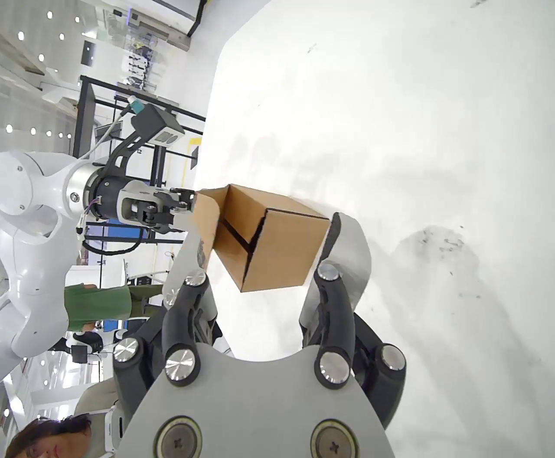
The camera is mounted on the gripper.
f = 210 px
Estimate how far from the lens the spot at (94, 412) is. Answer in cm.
Maybe 77.7 centimeters.
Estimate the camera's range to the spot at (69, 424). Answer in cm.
Around 64.7 centimeters.
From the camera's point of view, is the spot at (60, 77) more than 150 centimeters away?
Yes.
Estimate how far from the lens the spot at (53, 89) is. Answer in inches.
The depth is 146.1 inches.
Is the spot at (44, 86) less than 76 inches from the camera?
No.
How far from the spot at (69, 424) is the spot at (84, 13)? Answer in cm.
About 552.0 centimeters apart.
